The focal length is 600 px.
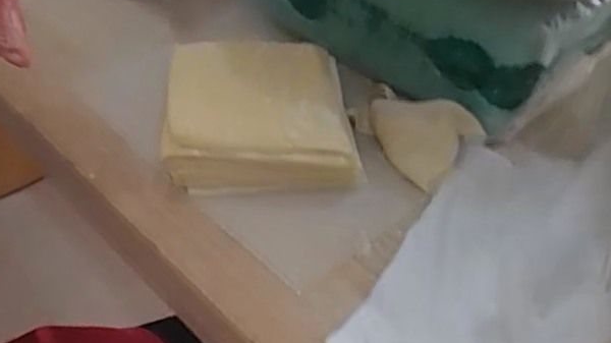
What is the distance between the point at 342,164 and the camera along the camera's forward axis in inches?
12.11

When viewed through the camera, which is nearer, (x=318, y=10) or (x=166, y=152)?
(x=166, y=152)

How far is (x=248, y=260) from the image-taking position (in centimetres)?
28.2

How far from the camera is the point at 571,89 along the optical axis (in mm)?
392

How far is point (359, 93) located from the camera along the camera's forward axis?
37.5cm

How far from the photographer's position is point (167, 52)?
405mm

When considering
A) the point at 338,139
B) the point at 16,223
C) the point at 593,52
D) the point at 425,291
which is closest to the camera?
the point at 425,291

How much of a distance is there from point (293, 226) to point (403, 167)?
0.072 meters

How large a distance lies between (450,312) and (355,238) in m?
0.055

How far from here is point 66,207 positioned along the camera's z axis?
3.871ft

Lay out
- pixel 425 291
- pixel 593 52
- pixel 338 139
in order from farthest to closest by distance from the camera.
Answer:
pixel 593 52 → pixel 338 139 → pixel 425 291

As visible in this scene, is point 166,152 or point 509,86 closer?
point 166,152

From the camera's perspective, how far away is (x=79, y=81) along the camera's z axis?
1.222 ft

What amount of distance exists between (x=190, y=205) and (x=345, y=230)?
7.8cm

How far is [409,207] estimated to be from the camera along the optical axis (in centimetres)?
31.6

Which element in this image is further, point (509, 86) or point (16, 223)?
point (16, 223)

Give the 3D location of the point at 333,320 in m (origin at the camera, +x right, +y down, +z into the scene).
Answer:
(0.012, 0.065, 0.266)

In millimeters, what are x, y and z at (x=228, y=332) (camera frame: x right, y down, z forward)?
(-34, 70, 260)

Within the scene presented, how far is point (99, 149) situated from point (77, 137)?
0.018 meters

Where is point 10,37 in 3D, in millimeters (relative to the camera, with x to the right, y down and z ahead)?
(-116, -53, 227)

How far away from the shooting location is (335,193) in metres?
0.320

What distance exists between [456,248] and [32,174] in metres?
1.065

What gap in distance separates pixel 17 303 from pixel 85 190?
0.274 metres
